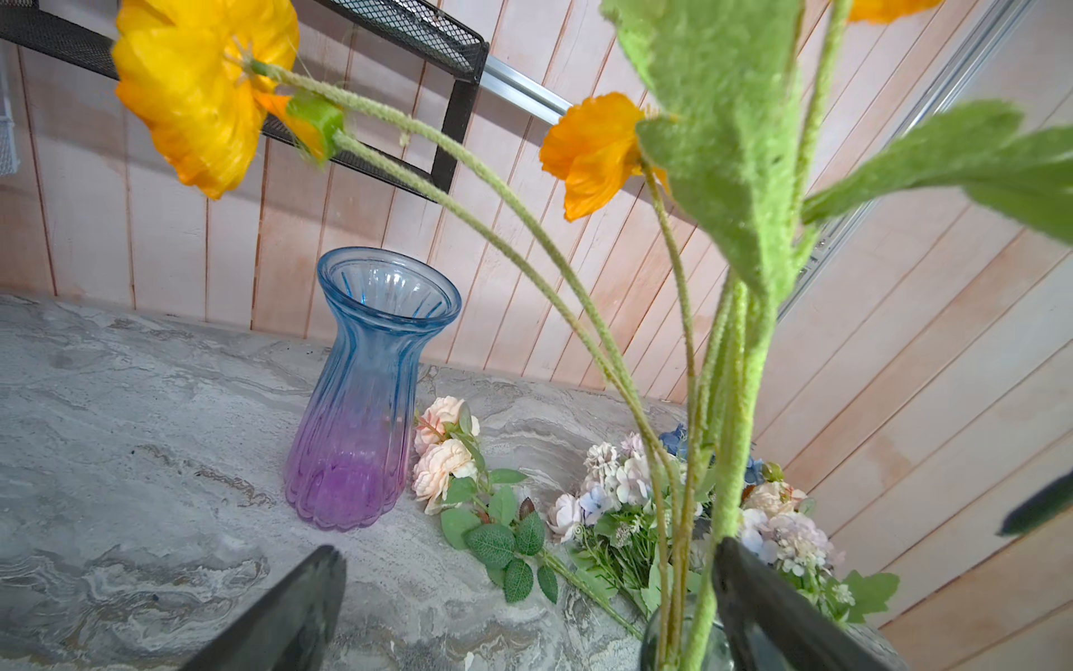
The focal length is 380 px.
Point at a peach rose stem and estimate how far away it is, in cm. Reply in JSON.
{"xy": [553, 562], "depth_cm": 39.5}
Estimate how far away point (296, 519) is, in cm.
33.3
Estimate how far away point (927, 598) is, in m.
0.565
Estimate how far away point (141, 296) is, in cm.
46.0
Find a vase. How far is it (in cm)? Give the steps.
Pixel: (330, 481)
Opposite edges: (350, 528), (394, 252)
Apparent size = √((394 - 350)² + (528 - 252)²) = 279 px
True size ≈ 22.7 cm
Depth = focal length · true size / apparent size = 380 · 22.7 / 279 = 30.9 cm
